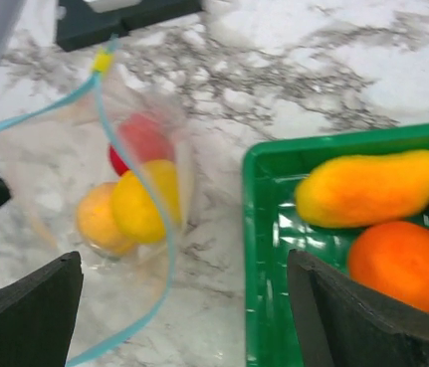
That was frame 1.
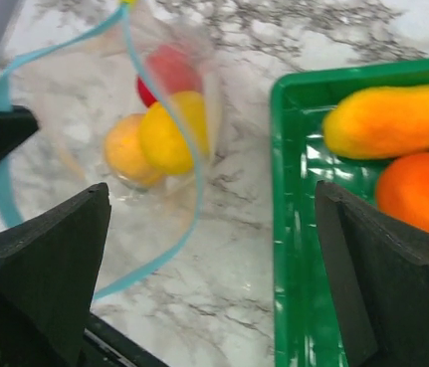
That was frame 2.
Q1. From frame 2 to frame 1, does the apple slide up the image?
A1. no

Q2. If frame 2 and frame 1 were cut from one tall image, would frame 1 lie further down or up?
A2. up

